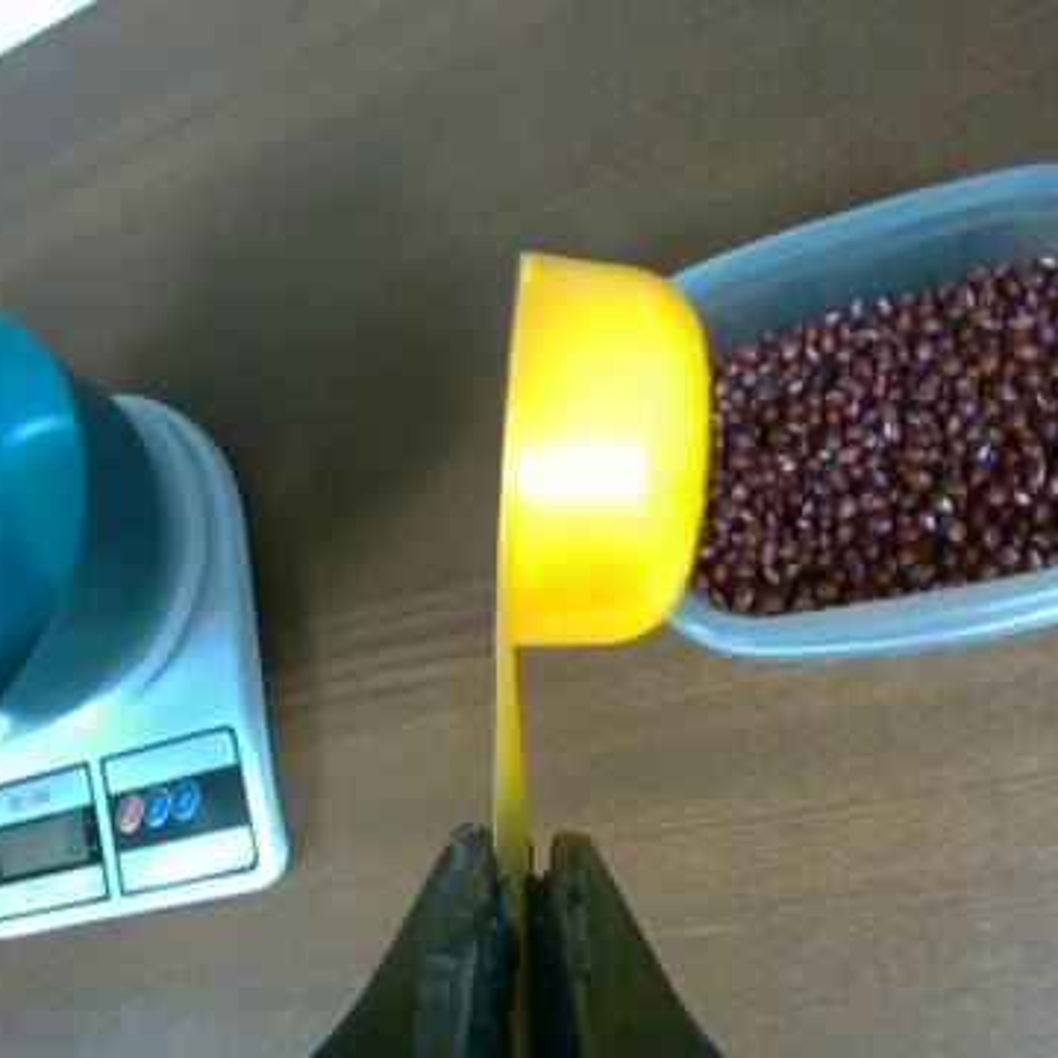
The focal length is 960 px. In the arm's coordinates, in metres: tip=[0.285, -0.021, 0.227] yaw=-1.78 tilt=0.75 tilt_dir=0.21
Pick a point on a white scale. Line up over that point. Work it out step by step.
White scale: pixel (121, 809)
Going straight down, the gripper lands at: (798, 802)
Error right in the picture ≈ -0.263 m
Error up in the picture ≈ -0.007 m
Picture right, in the arm's axes = (cos(yaw), sin(yaw)) = (cos(-1.78), sin(-1.78)) = (-0.208, -0.978)
Picture up, in the arm's axes = (-sin(yaw), cos(yaw)) = (0.978, -0.208)
Move = error right * picture right + error up * picture up = -0.263 * (-0.208, -0.978) + (-0.007) * (0.978, -0.208) = (0.048, 0.259) m
Target = tip + move = (0.285, -0.021) + (0.048, 0.259) = (0.333, 0.238) m
Length of the move = sqrt(0.048^2 + 0.259^2) = 0.263 m
Lined up already (within 0.02 m)? 0.263 >= 0.02, so no
